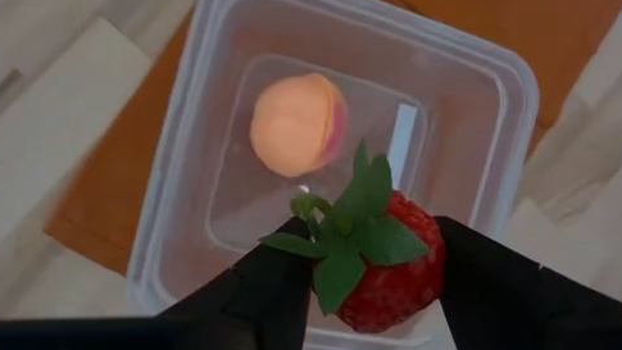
Query: How far is the pale peach-red round fruit at pixel (298, 125) to the red toy strawberry at pixel (390, 268) in m? Return JSON.
Result: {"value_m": 0.130}
Query: What is the distance between the point at (58, 68) and the point at (330, 192), measured point to point in m? Return JSON.
Result: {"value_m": 0.166}
Query: What distance is the point at (78, 198) from the camera at in m? Return JSON.
Result: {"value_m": 0.238}
Query: Which one is more distant from the lens: the pale peach-red round fruit at pixel (298, 125) or the red toy strawberry at pixel (390, 268)? Return JSON.
Result: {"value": "pale peach-red round fruit"}
Query: Compute the norm of the vector from the point at (78, 198) to the point at (484, 154). In m, please. Return JSON.
Result: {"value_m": 0.226}
Query: Please verify whether the lens is less than 0.1 m from the point at (345, 78). Return JSON.
Result: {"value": false}
Query: distance camera the point at (58, 68)
In m, please. Return JSON.
Result: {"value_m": 0.229}
Query: I want to know how far the point at (330, 192) is from the camera. In m, please. Return JSON.
Result: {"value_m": 0.258}
